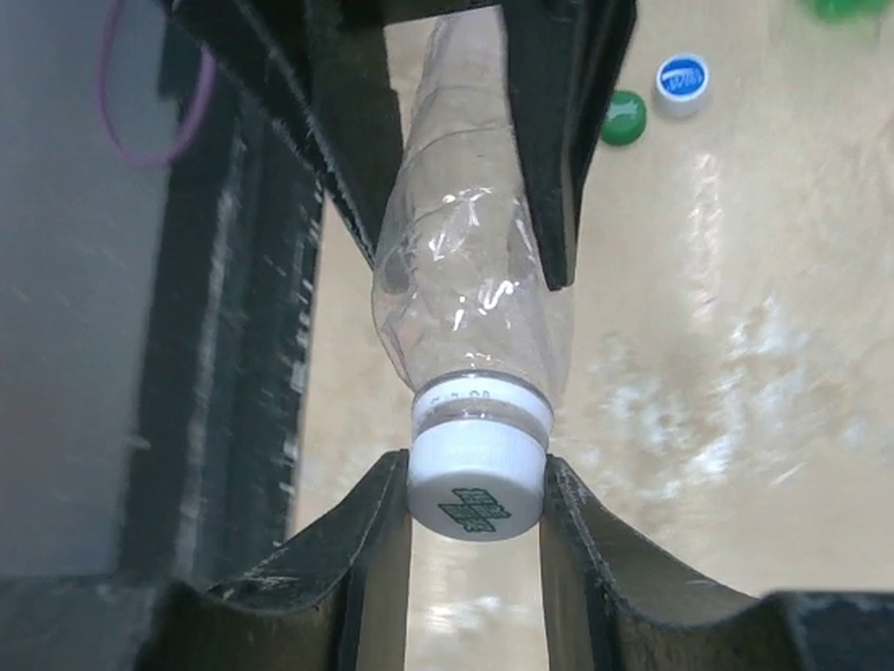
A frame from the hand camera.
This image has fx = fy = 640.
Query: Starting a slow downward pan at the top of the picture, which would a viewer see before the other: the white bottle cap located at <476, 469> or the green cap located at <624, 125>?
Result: the green cap
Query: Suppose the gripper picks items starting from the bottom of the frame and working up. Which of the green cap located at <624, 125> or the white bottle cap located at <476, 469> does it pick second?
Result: the green cap
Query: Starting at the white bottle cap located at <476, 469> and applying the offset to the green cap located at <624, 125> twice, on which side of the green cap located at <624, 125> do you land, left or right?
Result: right
